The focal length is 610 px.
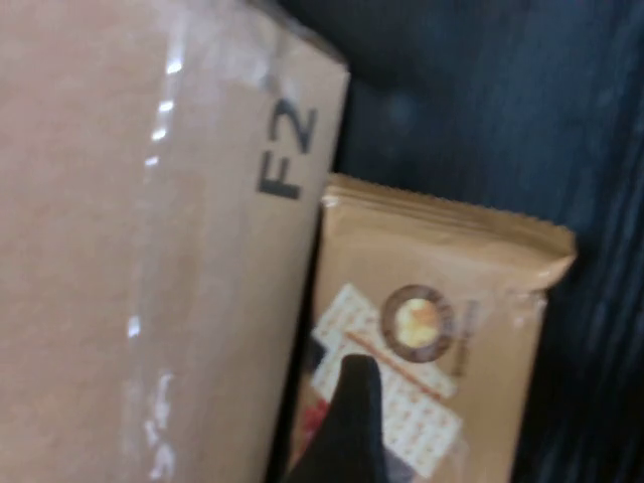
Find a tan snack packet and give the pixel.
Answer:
[434, 332]

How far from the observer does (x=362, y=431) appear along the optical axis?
83 mm

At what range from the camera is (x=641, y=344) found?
0.368 ft

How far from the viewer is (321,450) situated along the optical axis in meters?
0.079

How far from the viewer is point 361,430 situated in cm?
8.4

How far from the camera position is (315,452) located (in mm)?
78

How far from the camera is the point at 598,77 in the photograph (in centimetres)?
11.8

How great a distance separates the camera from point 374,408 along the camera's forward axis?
0.296 ft
